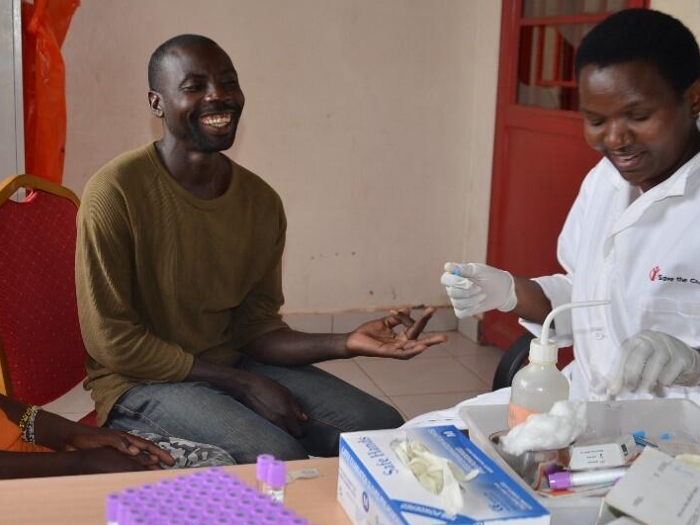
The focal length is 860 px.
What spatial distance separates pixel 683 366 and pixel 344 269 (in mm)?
2897

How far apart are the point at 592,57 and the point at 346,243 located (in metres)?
2.62

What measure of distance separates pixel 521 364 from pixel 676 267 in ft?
1.27

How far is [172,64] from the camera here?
6.17 ft

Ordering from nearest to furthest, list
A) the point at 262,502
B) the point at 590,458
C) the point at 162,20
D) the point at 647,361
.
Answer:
the point at 262,502 < the point at 590,458 < the point at 647,361 < the point at 162,20

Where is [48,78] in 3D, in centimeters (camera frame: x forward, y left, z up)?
(323, 118, 72)

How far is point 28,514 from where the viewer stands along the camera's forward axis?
1.04m

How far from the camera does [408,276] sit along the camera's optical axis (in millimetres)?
4354

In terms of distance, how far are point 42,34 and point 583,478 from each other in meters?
2.82

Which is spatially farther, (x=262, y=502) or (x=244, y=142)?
(x=244, y=142)

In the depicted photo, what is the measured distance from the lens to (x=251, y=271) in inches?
79.2

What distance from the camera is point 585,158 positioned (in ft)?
11.4

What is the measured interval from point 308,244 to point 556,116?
4.22ft

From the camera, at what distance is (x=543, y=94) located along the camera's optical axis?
3757 mm

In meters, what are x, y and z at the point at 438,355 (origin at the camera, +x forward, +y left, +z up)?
(4.10, -0.41, -0.43)

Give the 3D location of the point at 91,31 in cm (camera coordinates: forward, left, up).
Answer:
(357, 111, 100)

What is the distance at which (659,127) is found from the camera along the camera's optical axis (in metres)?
1.65

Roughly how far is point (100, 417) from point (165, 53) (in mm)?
822

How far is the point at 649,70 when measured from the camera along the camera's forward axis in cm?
162

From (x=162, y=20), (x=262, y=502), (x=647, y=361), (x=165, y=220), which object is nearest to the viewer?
(x=262, y=502)

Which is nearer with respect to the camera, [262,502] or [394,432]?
[262,502]

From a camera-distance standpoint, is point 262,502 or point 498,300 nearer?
point 262,502

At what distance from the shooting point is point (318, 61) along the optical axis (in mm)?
3951
